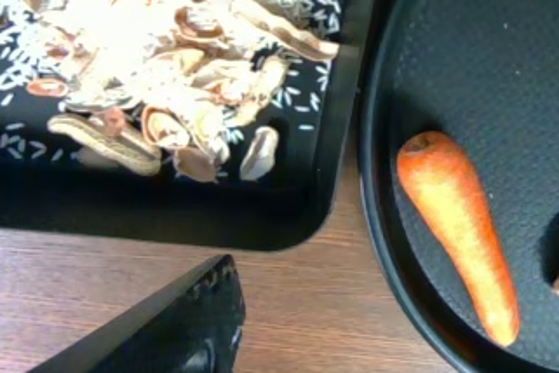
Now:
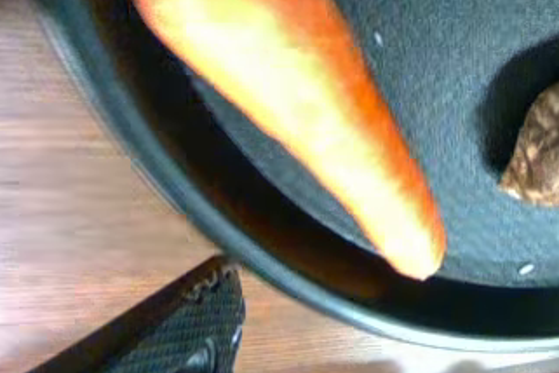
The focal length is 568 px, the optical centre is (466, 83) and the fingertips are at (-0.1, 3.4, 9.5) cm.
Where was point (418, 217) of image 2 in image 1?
[506, 300]
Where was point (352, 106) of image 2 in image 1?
[481, 227]
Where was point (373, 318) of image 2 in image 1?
out of view
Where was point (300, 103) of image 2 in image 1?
[458, 225]
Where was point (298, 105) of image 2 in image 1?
[457, 225]
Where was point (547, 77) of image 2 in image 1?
out of view
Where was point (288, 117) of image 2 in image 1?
[451, 232]
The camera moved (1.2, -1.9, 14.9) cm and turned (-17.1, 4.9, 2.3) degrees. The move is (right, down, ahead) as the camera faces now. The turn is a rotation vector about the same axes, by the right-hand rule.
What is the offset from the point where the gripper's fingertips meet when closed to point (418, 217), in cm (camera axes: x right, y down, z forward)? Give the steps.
Same point in image 1: (506, 300)
Lens distortion: small
Without the rotation = (506, 300) rotated by (17.1, -4.9, -2.3) degrees = (461, 120)
Shift in y = 120 - 217 = -97 px
Pixels from centre = 120 - 83 = 37 px
Depth = (focal length * move down - pixels from centre * move ahead) / shift = (568 * (-1.9) - 37 * 14.9) / (-97) = (-1079.2 - 551.3) / (-97) = -1630.5 / (-97) = 16.8 cm
Right of the camera = (x - centre x) * depth / focal length = (418 - 466) * 16.8 / 568 = -1.4 cm
Down from the camera = (y - centre y) * depth / focal length = (217 - 83) * 16.8 / 568 = 4.0 cm
From the fingertips = (right, down, depth) - fingertips = (-1.4, 4.0, 16.8) - (-0.1, 3.4, 9.5) = (-1.3, 0.6, 7.3) cm
Between the fingers? no
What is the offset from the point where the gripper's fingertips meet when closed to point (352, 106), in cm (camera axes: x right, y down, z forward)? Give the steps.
Same point in image 1: (481, 227)
Lens distortion: small
Without the rotation = (481, 227) rotated by (17.1, -4.9, -2.3) degrees = (435, 55)
Shift in x = 435 - 352 = 83 px
Pixels from centre = 435 - 466 = -31 px
Depth = (focal length * move right - pixels from centre * move ahead) / shift = (568 * 1.2 - (-31) * 14.9) / 83 = (681.6 - (-461.9)) / 83 = 1143.5 / 83 = 13.8 cm
Right of the camera = (x - centre x) * depth / focal length = (352 - 466) * 13.8 / 568 = -2.8 cm
Down from the camera = (y - centre y) * depth / focal length = (106 - 83) * 13.8 / 568 = 0.6 cm
From the fingertips = (right, down, depth) - fingertips = (-2.8, 0.6, 13.8) - (-0.1, 3.4, 9.5) = (-2.7, -2.8, 4.3) cm
Between the fingers? no
